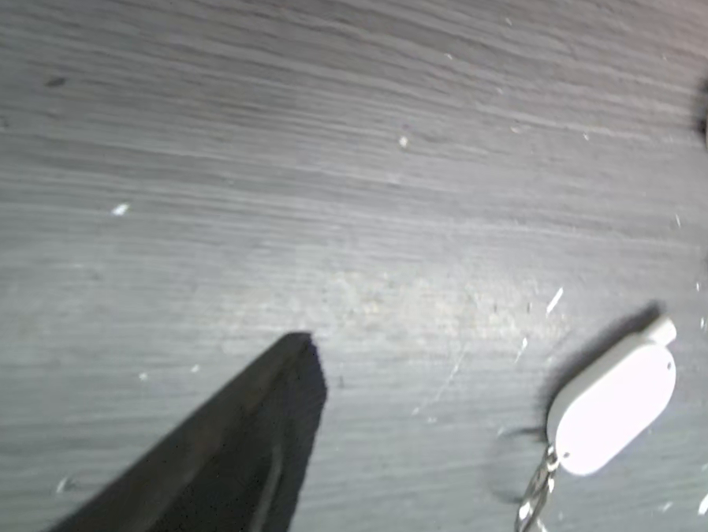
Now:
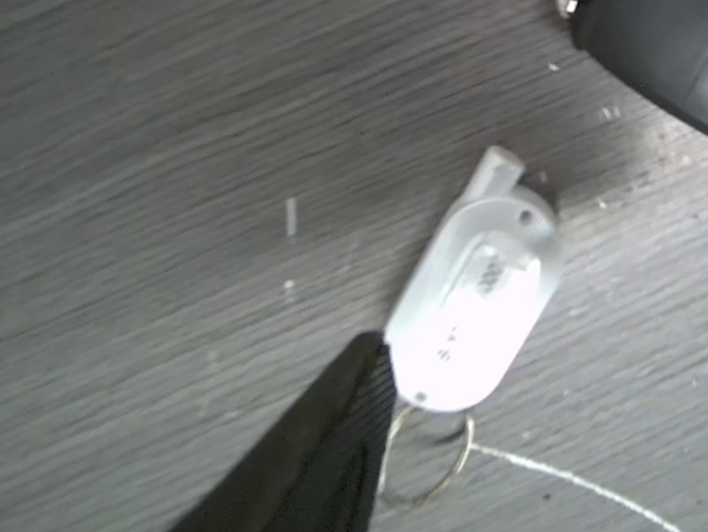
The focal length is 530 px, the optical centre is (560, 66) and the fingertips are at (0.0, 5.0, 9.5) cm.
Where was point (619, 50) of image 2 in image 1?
out of view
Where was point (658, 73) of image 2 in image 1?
out of view
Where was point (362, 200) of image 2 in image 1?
[589, 309]
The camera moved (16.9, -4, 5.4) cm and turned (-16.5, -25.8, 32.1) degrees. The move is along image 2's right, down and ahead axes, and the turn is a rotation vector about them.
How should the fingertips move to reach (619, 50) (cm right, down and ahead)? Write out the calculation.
Same point in image 1: out of view, so can't triangulate
Depth ≈ 11.2 cm
Right of the camera = (x - centre x) * depth / focal length = (619 - 560) * 11.2 / 530 = 1.2 cm
Down from the camera = (y - centre y) * depth / focal length = (50 - 66) * 11.2 / 530 = -0.3 cm
Offset = (right, down, depth) - fingertips = (1.2, -0.3, 11.2) - (0.0, 5.0, 9.5) = (1.2, -5.3, 1.7) cm
Between the fingers? no
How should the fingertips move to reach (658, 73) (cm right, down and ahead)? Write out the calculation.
Same point in image 1: out of view, so can't triangulate
Depth ≈ 11.3 cm
Right of the camera = (x - centre x) * depth / focal length = (658 - 560) * 11.3 / 530 = 2.1 cm
Down from the camera = (y - centre y) * depth / focal length = (73 - 66) * 11.3 / 530 = 0.1 cm
Offset = (right, down, depth) - fingertips = (2.1, 0.1, 11.3) - (0.0, 5.0, 9.5) = (2.1, -4.9, 1.8) cm
Between the fingers? no
